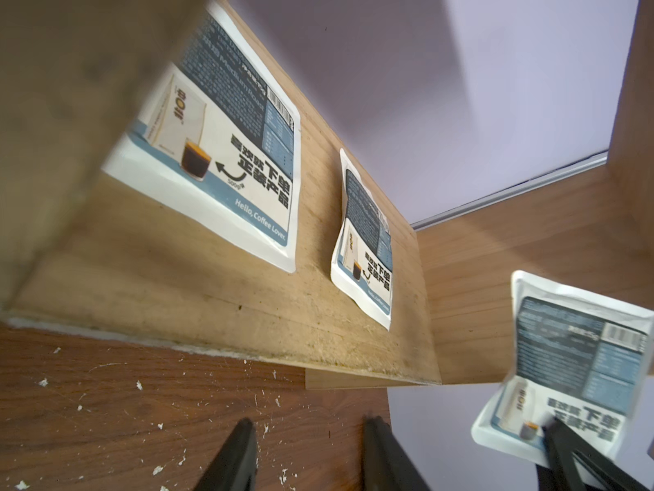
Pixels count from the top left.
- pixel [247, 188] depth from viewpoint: 13.4 cm.
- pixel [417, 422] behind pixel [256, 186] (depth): 48.9 cm.
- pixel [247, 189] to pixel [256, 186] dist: 0.7 cm.
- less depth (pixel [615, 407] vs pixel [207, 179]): Pixel [207, 179].
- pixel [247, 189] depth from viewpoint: 13.3 cm.
